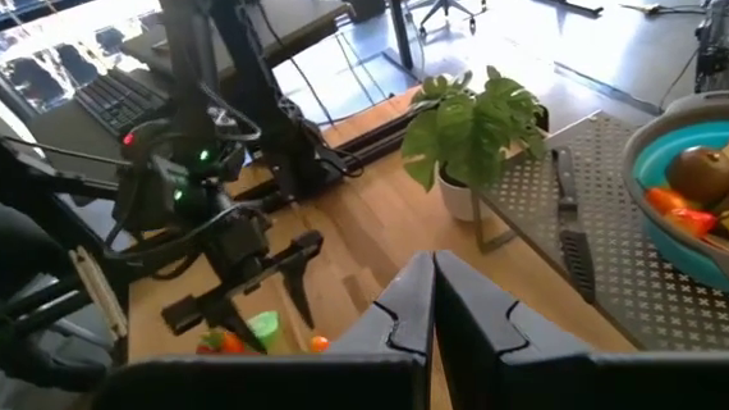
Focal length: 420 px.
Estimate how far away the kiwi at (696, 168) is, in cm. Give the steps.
True span ~ 5.0 cm
Edge pixels: (680, 152), (724, 196)
Span in the image = sqrt((724 - 680)**2 + (196 - 152)**2) = 62 px
Distance from the camera = focal length * true span / span in the image = 420 * 5.0 / 62 = 33.9 cm
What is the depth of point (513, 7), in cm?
331.9
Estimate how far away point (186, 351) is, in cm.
57.1
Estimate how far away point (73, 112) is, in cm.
111.8
